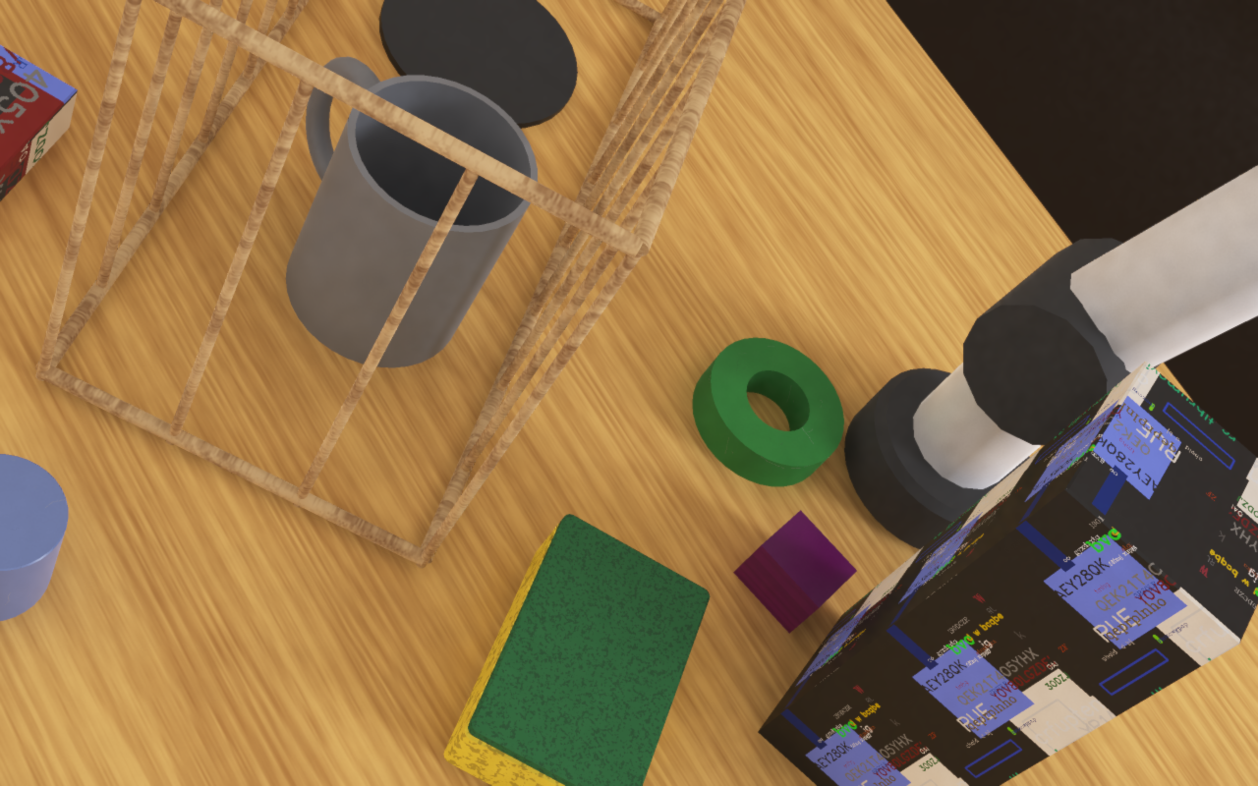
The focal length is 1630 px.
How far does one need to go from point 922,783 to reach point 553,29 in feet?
1.37

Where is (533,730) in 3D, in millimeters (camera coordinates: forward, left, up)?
(579, 34, -120)

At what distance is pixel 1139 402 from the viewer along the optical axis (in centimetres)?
53.8

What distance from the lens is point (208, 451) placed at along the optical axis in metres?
0.62

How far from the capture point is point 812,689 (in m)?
0.62

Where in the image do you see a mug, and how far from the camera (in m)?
(387, 239), 0.613 m

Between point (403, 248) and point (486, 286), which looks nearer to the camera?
point (403, 248)

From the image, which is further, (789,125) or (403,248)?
(789,125)

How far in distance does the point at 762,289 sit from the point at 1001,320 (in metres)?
0.17

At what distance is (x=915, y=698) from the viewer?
0.59 meters

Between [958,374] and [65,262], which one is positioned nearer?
[65,262]

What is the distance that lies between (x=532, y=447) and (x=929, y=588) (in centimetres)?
19.1

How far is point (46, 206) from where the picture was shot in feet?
2.14

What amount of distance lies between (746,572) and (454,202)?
0.27 meters

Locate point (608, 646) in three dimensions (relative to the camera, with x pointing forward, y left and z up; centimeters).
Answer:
(61.0, 0.8, -9.5)

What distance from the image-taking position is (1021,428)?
2.205ft

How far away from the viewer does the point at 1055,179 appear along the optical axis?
1.28 metres

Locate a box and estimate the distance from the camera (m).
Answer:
[1040,604], 0.534 m

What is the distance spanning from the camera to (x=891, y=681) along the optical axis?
595 mm
